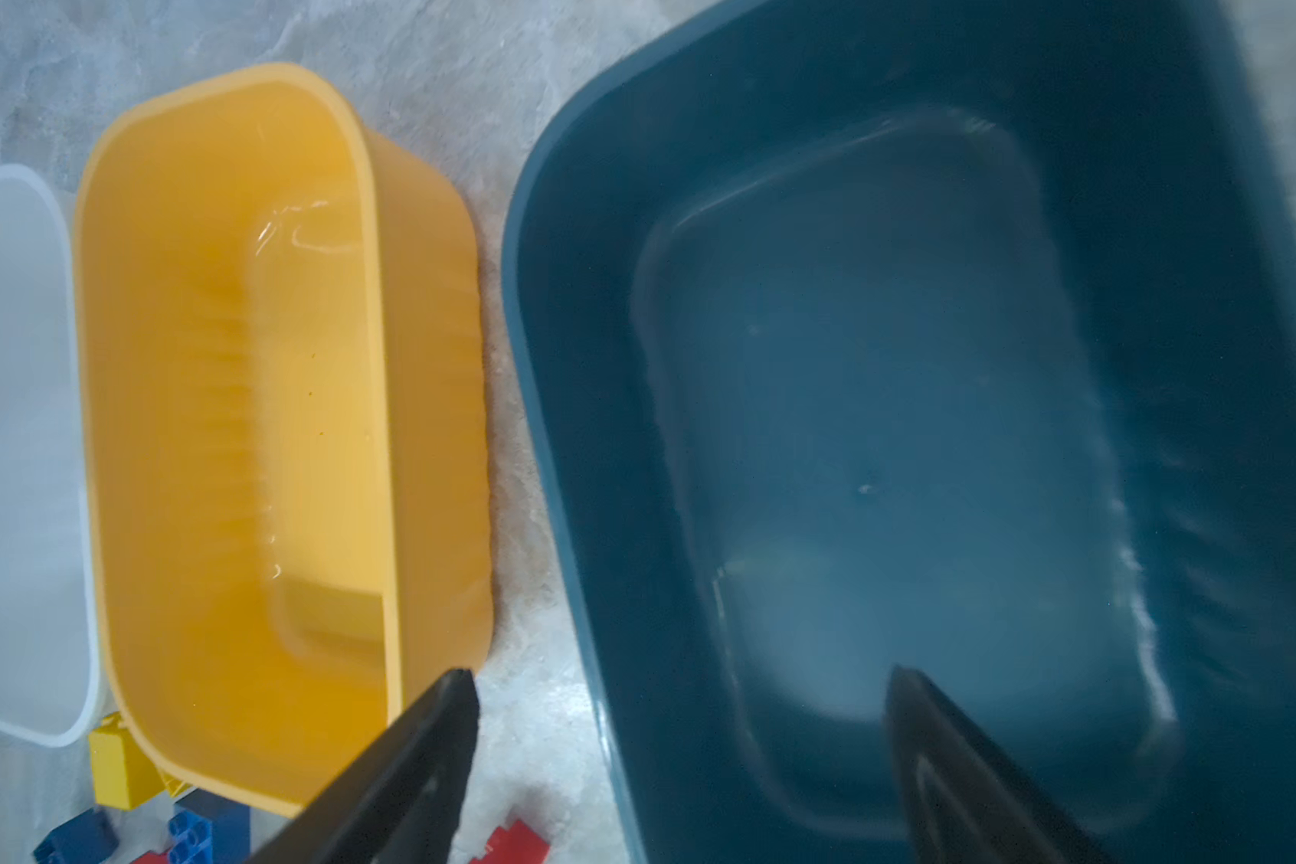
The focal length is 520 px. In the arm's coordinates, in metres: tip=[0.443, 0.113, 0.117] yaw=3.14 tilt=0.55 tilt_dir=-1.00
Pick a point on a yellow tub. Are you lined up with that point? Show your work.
Yellow tub: pixel (278, 287)
Spot straight below the gripper: (764, 549)
Gap right in the picture ~ -0.244 m
Gap up in the picture ~ 0.105 m
Picture right, in the arm's axes = (cos(yaw), sin(yaw)) = (cos(3.14), sin(3.14)) = (-1.000, 0.002)
Picture up, in the arm's axes = (-sin(yaw), cos(yaw)) = (-0.002, -1.000)
Move = gap right * picture right + gap up * picture up = -0.244 * (-1.000, 0.002) + 0.105 * (-0.002, -1.000) = (0.244, -0.105) m
Target = tip + move = (0.443, 0.113) + (0.244, -0.105) = (0.687, 0.008) m
Length of the move = sqrt(0.244**2 + (-0.105)**2) = 0.266 m
Lined up (within 0.02 m)? 0.266 >= 0.02, so no
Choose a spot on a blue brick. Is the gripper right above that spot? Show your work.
Blue brick: pixel (211, 820)
Spot straight below the gripper: (764, 549)
Gap right in the picture ~ -0.296 m
Gap up in the picture ~ -0.160 m
Picture right, in the arm's axes = (cos(yaw), sin(yaw)) = (cos(3.14), sin(3.14)) = (-1.000, 0.002)
Picture up, in the arm's axes = (-sin(yaw), cos(yaw)) = (-0.002, -1.000)
Move = gap right * picture right + gap up * picture up = -0.296 * (-1.000, 0.002) + (-0.160) * (-0.002, -1.000) = (0.296, 0.159) m
Target = tip + move = (0.443, 0.113) + (0.296, 0.159) = (0.739, 0.272) m
Length of the move = sqrt(0.296**2 + 0.159**2) = 0.336 m
Lined up (within 0.02 m)? 0.336 >= 0.02, so no
